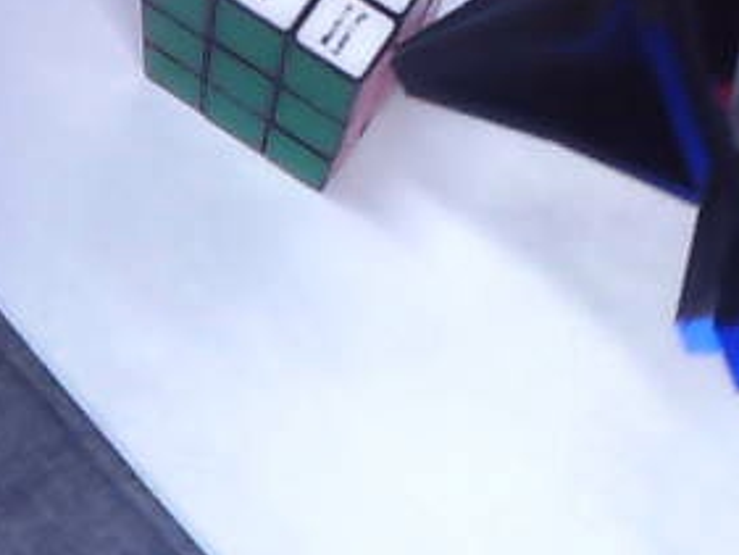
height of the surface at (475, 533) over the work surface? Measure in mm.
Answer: 0
